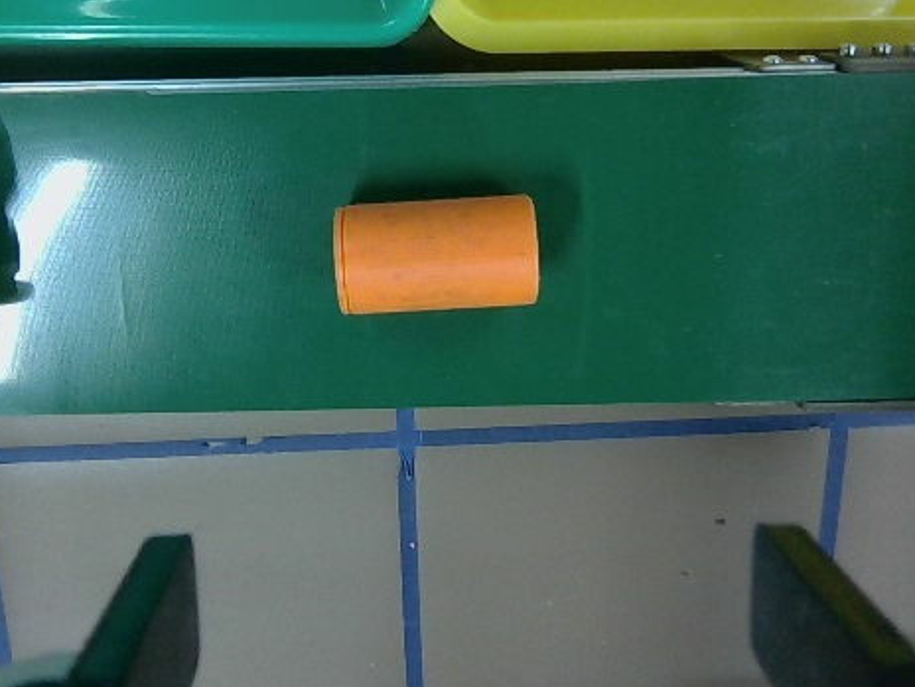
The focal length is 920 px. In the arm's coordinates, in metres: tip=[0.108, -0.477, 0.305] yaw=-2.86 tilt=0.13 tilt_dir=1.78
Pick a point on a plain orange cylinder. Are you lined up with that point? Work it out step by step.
Plain orange cylinder: pixel (456, 251)
Spot straight below the gripper: (435, 237)
Gap right in the image ≈ 0.009 m
Gap up in the image ≈ -0.006 m
Image right, in the arm's axes = (cos(yaw), sin(yaw)) = (cos(-2.86), sin(-2.86)) = (-0.961, -0.278)
Image up, in the arm's axes = (-sin(yaw), cos(yaw)) = (0.278, -0.961)
Move = gap right × image right + gap up × image up = 0.009 × (-0.961, -0.278) + (-0.006) × (0.278, -0.961) = (-0.010, 0.003) m
Goal = tip + move = (0.108, -0.477) + (-0.010, 0.003) = (0.098, -0.474) m
Distance to move = √((-0.010)² + 0.003²) = 0.010 m
Lined up (within 0.02 m)? 0.010 < 0.02, so yes
